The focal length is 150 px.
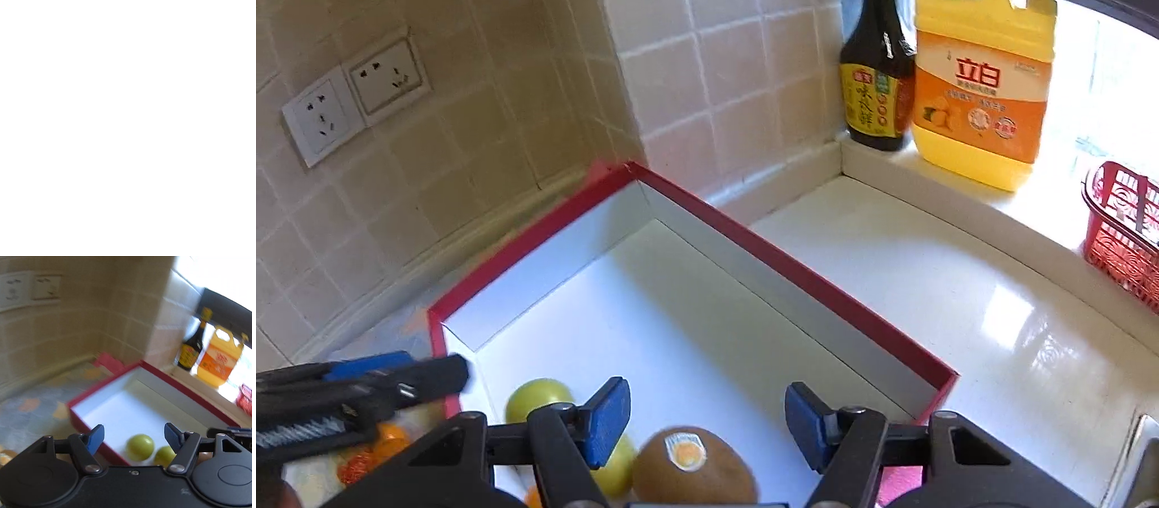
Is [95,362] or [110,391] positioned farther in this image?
[95,362]

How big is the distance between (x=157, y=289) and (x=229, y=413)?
0.507 meters

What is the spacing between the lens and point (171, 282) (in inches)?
10.65

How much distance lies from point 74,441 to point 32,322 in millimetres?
320

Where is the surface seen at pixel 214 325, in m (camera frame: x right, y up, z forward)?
(0.337, 0.228, 0.454)

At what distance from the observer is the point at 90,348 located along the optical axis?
474 mm

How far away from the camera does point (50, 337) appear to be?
33.4cm

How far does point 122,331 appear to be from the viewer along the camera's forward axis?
395 millimetres

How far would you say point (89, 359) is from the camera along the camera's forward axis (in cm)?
47.2

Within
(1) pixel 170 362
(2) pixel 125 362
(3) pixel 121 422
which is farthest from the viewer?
(1) pixel 170 362

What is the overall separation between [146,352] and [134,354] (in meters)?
0.039

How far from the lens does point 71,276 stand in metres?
0.273

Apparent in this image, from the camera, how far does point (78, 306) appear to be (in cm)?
34.6

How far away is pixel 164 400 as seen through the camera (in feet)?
1.184

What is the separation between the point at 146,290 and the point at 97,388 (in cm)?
26.0

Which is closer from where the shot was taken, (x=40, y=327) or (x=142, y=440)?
(x=142, y=440)

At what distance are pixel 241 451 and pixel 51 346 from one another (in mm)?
423

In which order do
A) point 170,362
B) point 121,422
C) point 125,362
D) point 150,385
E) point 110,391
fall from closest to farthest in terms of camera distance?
point 121,422 < point 110,391 < point 150,385 < point 125,362 < point 170,362

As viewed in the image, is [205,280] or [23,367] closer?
[23,367]

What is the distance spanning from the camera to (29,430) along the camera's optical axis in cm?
23.4

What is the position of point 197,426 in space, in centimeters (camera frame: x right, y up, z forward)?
(17.2, -10.7, 30.9)

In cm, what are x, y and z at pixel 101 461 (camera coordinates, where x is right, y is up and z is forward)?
(-4.6, -14.0, 22.7)

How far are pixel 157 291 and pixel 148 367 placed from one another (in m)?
0.194
